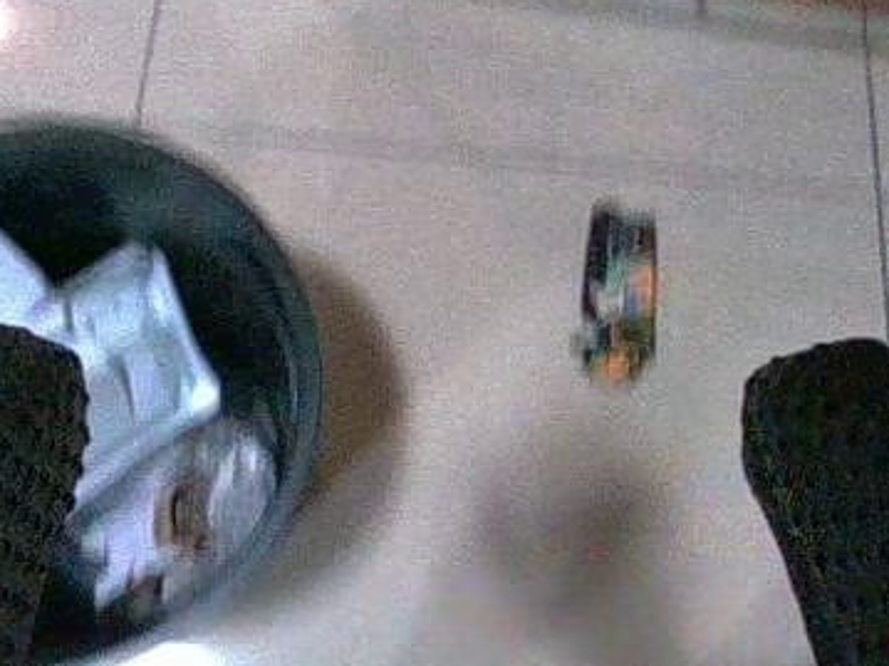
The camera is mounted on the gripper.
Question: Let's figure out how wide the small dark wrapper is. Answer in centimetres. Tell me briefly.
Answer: A grasp on the small dark wrapper requires a jaw opening of about 5.0 centimeters.

